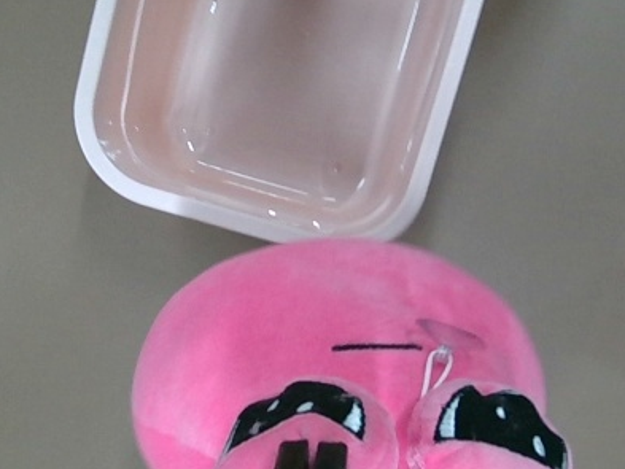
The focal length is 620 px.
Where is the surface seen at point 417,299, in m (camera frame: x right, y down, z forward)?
(0.036, 0.022, 0.210)

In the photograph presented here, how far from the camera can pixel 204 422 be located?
0.204 m

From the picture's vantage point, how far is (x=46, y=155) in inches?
21.76

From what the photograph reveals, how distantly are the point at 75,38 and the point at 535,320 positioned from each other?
0.476 meters

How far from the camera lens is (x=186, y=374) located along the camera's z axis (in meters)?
0.214

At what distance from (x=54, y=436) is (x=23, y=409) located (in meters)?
0.038

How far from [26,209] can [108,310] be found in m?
0.114

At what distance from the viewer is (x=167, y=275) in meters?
0.558

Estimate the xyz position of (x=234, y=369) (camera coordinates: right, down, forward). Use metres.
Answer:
(-0.026, 0.046, 0.208)

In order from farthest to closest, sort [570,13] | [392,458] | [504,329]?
1. [570,13]
2. [504,329]
3. [392,458]

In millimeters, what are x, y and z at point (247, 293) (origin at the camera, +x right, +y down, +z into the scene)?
(-23, 21, 224)

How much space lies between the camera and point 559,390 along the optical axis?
558mm

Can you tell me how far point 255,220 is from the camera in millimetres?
423

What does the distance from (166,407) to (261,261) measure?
0.061 metres

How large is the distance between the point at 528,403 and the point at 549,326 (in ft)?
1.347

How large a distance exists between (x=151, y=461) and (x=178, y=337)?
0.141 ft

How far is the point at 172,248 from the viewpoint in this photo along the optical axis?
556mm

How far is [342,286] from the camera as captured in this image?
217 millimetres

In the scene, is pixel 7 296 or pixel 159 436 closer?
pixel 159 436

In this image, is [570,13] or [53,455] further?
[53,455]

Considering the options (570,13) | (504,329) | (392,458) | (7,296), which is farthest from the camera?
(7,296)

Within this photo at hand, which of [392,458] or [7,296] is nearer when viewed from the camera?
[392,458]

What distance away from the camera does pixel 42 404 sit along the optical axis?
57.3cm
